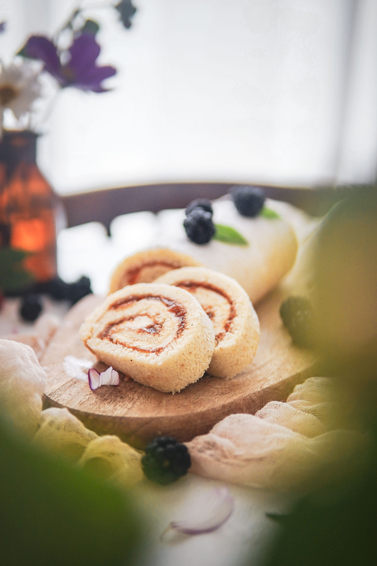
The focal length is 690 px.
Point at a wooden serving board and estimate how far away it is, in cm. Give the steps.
Pixel: (168, 408)
Endpoints: (46, 392), (312, 374)
Size in pixels = √((312 − 46)² + (392 − 374)²) = 267 px
Real size ≈ 15.0 cm
Depth = focal length × real size / size in pixels = 690 × 15.0 / 267 = 38.8 cm
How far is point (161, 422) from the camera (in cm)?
36.2
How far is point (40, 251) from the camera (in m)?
0.523
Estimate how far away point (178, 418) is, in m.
0.364
